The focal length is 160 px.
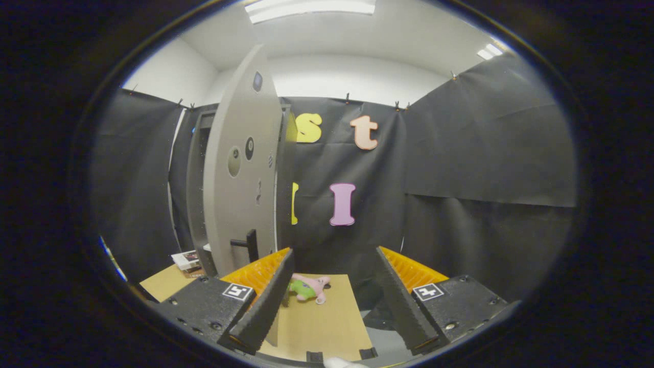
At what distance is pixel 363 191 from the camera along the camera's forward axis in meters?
1.04

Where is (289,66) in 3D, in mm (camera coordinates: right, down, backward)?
(-385, -1267, -1071)

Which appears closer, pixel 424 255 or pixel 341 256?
pixel 424 255

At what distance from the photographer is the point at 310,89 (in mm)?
1067

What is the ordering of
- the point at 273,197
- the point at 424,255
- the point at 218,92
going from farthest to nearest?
the point at 218,92, the point at 424,255, the point at 273,197

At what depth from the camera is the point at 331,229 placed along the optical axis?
105.1 cm

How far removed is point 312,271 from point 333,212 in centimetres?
53.8

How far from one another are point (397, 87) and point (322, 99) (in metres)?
0.65

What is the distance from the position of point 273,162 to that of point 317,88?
0.98 meters

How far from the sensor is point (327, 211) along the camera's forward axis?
1.06m

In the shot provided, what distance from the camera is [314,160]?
1.07m

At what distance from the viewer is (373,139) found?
1.04 meters

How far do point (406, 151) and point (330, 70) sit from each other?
1004 millimetres

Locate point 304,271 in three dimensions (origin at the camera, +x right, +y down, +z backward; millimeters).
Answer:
(-200, 725, -1050)

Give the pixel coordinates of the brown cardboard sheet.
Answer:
[327, 322]

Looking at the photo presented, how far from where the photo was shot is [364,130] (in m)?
1.04

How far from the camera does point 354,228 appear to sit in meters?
1.04

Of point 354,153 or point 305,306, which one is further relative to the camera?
point 354,153
